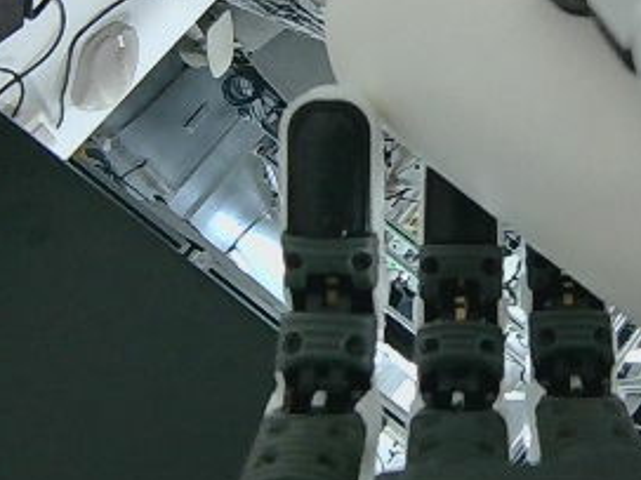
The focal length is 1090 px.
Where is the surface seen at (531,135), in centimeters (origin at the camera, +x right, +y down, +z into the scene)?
(2.8, -1.4, 14.4)

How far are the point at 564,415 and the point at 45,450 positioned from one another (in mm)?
464

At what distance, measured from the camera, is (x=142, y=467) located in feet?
1.941

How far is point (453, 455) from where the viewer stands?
0.175 m

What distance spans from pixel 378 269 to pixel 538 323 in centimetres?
3.1

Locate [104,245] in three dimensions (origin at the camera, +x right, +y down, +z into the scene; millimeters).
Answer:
(-114, 2, 607)

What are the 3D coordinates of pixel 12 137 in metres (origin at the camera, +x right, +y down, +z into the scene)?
(-0.167, -0.057, 0.624)

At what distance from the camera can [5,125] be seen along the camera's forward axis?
62.6 centimetres

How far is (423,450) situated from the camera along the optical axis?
7.05 inches

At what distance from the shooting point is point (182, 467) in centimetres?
58.9

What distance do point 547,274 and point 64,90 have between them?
2.928 ft

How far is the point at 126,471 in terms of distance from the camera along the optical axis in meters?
0.593

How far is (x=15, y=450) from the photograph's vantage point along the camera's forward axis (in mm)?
603

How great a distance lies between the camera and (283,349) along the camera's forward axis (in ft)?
0.601

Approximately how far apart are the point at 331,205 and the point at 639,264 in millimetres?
57

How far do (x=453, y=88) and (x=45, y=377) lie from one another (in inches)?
19.11

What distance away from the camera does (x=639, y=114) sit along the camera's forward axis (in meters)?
0.129
